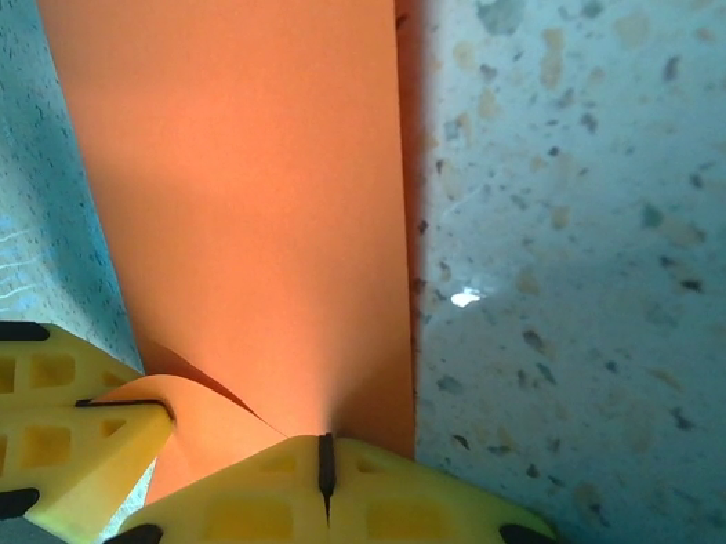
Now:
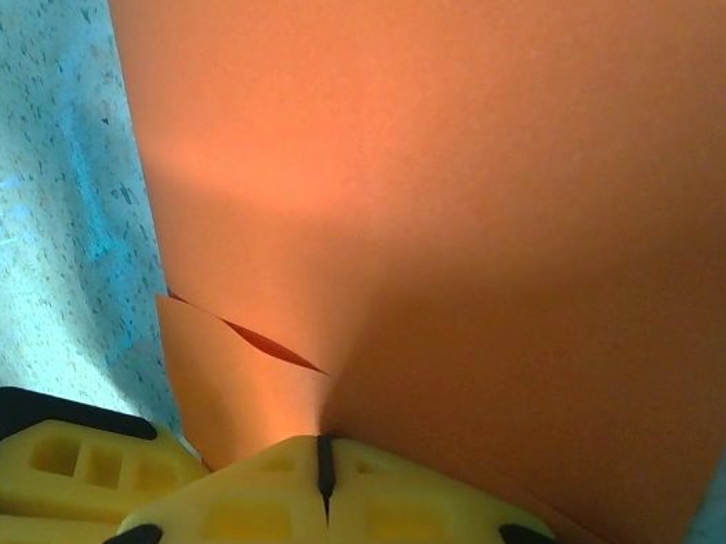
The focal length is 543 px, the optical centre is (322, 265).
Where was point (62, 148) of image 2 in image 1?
[56, 217]
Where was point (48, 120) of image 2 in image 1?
[46, 196]
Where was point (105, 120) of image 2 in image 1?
[82, 200]
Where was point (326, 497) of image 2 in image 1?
on the gripper
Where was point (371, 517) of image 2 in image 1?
on the gripper
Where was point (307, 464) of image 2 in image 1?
on the gripper
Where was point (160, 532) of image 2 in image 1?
on the gripper
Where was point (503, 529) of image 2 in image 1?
on the gripper
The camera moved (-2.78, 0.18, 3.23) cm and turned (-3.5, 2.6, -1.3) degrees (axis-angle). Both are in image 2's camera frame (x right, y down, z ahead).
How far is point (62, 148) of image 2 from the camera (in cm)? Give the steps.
In image 1: (56, 217)
Lens distortion: small
With the camera's turn undone = (56, 217) rotated by (3.5, -2.6, 1.3) degrees = (24, 175)
Shift in x = 24 - 62 = -38 px
Pixels from centre = 24 - 322 = -298 px
Depth = (focal length * move right - pixels from centre * move ahead) / shift = (543 * (-2.78) - (-298) * 3.23) / (-38) = (-1509.54 - (-962.54)) / (-38) = -547 / (-38) = 14.4 cm
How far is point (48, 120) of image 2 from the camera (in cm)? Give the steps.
In image 1: (46, 196)
Lens distortion: small
With the camera's turn undone = (46, 196) rotated by (3.5, -2.6, 1.3) degrees = (13, 153)
Shift in x = 13 - 48 = -35 px
Pixels from centre = 13 - 322 = -309 px
Depth = (focal length * move right - pixels from centre * move ahead) / shift = (543 * (-2.78) - (-309) * 3.23) / (-35) = (-1509.54 - (-998.07)) / (-35) = -511.47 / (-35) = 14.6 cm
